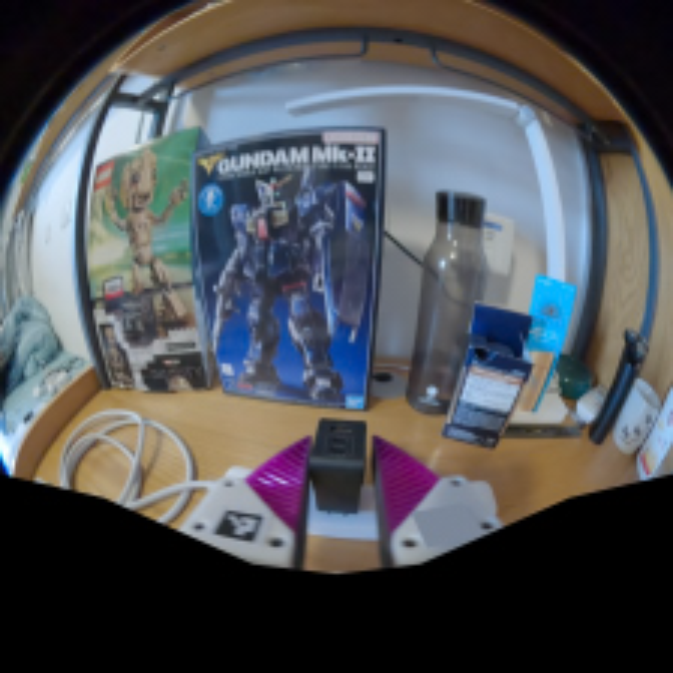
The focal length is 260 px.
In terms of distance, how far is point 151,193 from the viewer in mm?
225

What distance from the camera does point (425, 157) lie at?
0.322m

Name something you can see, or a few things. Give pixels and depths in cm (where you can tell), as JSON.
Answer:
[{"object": "Gundam model box", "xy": [289, 265], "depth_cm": 23.6}, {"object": "wooden desk", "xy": [452, 458], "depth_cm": 23.2}, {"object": "clear bottle", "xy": [449, 292]}, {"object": "blue carton", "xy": [497, 362], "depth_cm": 20.5}, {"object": "white cable", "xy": [121, 458]}]

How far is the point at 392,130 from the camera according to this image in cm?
31.0

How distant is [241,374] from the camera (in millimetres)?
302

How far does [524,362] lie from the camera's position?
7.52 inches

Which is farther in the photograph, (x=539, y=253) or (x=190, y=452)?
(x=539, y=253)

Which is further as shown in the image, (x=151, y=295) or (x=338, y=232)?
(x=151, y=295)

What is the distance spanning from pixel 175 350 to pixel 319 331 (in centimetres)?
20.0

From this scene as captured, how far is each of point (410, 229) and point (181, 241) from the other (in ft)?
1.057

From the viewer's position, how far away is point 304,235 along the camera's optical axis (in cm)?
22.2

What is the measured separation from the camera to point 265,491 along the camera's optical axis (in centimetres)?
9.2

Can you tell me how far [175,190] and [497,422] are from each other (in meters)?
0.444

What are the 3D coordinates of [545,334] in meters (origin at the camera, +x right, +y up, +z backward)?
(0.226, 0.001, -0.218)

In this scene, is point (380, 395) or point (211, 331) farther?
point (380, 395)

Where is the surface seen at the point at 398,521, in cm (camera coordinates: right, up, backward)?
(2.2, -6.6, -7.4)

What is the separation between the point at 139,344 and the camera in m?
0.283

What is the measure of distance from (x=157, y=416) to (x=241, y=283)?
0.680 ft
